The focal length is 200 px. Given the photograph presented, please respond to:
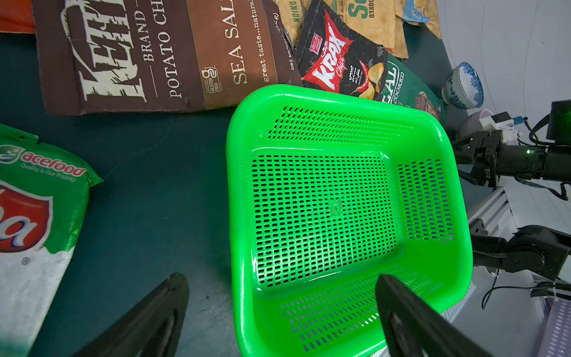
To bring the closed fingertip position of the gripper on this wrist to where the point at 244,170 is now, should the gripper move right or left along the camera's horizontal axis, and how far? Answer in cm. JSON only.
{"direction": "left", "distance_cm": 3.4}

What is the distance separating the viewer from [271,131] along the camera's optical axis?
263 millimetres

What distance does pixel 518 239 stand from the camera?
15.66 inches

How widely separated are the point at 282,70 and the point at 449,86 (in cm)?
48.6

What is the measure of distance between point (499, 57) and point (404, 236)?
23.01 inches

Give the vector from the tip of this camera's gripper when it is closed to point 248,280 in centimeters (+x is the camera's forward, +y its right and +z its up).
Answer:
(7.3, -2.8, -3.4)

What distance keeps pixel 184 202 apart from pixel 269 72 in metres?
0.193

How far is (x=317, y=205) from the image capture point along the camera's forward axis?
1.009ft

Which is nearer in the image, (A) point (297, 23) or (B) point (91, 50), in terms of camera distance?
(B) point (91, 50)

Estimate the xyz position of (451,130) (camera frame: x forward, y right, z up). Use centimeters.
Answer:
(53.4, 45.3, 10.7)

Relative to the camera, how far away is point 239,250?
16.6cm

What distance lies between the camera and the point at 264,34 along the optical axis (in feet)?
0.897

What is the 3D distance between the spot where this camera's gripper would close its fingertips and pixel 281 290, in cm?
19.2

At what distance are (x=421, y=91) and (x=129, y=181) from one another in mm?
578

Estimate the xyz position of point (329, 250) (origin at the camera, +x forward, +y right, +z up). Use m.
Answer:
(0.303, 0.071, -0.109)

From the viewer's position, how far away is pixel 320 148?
1.071 feet

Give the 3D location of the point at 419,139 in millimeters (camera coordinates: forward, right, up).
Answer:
(339, 234, 54)

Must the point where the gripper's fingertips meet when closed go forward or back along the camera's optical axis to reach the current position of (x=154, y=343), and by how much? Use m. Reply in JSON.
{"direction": "back", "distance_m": 0.021}

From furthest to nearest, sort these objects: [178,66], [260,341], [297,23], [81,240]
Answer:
[297,23] > [178,66] > [81,240] > [260,341]

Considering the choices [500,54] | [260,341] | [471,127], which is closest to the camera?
[260,341]

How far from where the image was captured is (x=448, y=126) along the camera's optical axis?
0.532m

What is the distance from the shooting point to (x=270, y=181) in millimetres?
284

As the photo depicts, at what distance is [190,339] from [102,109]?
0.249 meters

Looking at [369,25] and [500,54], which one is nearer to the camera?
[369,25]

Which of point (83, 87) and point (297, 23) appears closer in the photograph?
point (83, 87)

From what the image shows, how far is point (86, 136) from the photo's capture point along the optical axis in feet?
0.686
